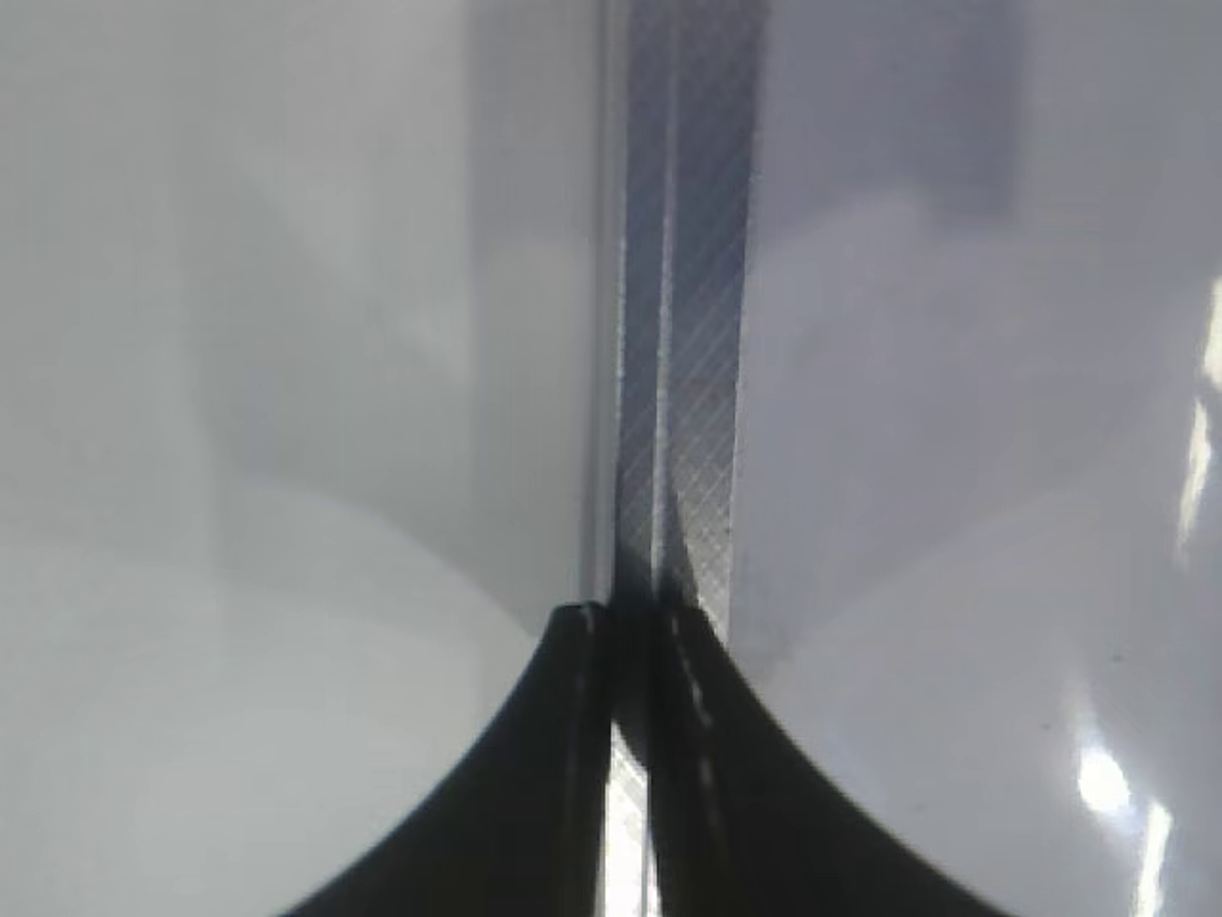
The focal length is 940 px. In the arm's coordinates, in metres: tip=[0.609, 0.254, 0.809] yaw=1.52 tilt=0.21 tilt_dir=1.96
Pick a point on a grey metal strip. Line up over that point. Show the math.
Grey metal strip: pixel (686, 344)
Where the gripper would land: (621, 653)
Gap right in the picture ≈ 0.005 m
Gap up in the picture ≈ 0.043 m
Picture right, in the arm's axes = (cos(yaw), sin(yaw)) = (cos(1.52), sin(1.52)) = (0.051, 0.999)
Picture up, in the arm's axes = (-sin(yaw), cos(yaw)) = (-0.999, 0.051)
Move = gap right × picture right + gap up × picture up = 0.005 × (0.051, 0.999) + 0.043 × (-0.999, 0.051) = (-0.043, 0.007) m
Target = tip + move = (0.609, 0.254) + (-0.043, 0.007) = (0.566, 0.261) m
Length of the move = √((-0.043)² + 0.007²) = 0.044 m
Lined up already (within 0.02 m)? 0.044 ≥ 0.02, so no
